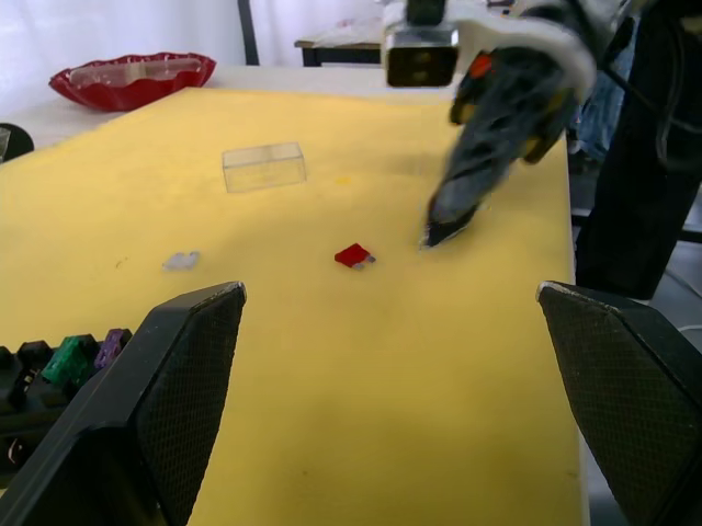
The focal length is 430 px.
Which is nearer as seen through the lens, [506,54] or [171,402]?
[171,402]

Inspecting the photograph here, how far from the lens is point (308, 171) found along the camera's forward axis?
0.37 m

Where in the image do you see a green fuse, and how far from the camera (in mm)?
[68, 358], 158 mm

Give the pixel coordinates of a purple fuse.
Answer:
[110, 349]

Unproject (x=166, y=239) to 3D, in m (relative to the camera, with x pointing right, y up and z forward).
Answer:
(-0.124, 0.014, 0.290)

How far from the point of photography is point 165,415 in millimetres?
62

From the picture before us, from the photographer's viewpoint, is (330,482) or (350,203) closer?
(330,482)

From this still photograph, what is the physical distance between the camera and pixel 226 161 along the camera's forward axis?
357 mm

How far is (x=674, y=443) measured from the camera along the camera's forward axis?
0.06m

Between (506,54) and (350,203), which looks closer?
(506,54)

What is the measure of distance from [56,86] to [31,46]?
21.8 cm

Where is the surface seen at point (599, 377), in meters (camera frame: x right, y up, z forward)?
(0.045, -0.021, 0.078)

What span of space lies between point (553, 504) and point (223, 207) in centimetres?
27.4

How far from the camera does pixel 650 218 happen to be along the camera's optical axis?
872 millimetres

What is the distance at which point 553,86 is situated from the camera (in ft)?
0.78

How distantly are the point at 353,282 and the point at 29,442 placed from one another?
15.2cm

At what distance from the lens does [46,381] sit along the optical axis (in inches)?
6.12

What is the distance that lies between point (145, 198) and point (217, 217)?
7.8cm

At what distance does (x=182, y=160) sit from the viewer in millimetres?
413
